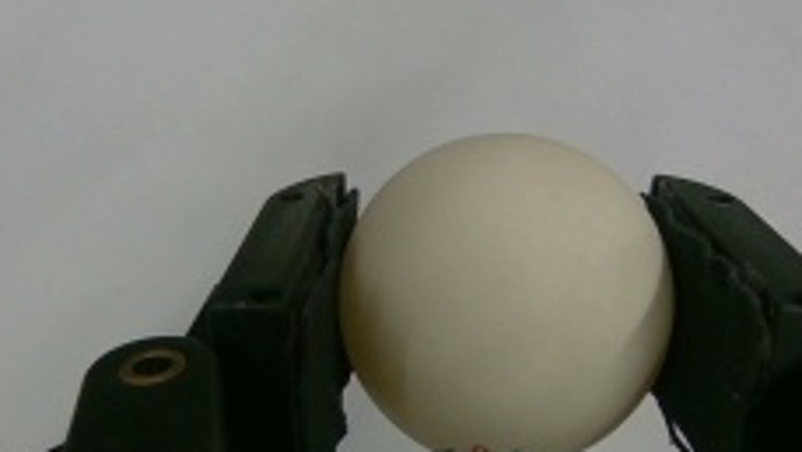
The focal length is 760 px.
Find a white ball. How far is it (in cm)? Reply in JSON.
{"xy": [506, 285], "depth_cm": 7.4}
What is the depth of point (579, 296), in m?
0.075
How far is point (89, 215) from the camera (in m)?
0.243
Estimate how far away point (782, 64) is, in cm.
26.9
